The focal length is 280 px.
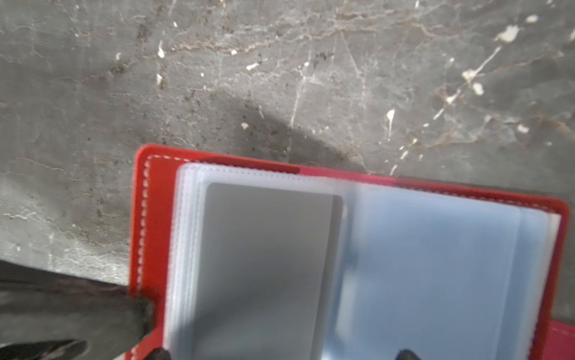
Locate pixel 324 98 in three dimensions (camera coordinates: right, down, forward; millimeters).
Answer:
(16, -33, 127)

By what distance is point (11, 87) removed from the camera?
181mm

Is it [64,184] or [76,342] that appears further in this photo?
[64,184]

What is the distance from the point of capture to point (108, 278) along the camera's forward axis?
0.158m

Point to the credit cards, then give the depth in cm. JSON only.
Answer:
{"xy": [265, 297], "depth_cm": 10.1}

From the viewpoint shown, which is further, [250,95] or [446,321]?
[250,95]

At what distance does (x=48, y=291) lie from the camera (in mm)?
78

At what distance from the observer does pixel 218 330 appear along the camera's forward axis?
0.094 m

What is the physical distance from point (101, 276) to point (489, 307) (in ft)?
0.636

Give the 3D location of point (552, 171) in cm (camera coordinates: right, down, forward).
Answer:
(9.7, -0.3, 10.4)

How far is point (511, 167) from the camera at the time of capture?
107 mm

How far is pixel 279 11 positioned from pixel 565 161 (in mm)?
127

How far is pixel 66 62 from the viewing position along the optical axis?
168mm

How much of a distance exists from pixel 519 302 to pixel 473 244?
0.077ft

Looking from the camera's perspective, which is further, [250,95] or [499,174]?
[250,95]

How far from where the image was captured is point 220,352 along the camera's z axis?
9.5 cm

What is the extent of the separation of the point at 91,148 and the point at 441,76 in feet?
0.600

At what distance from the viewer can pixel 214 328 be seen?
0.094 m
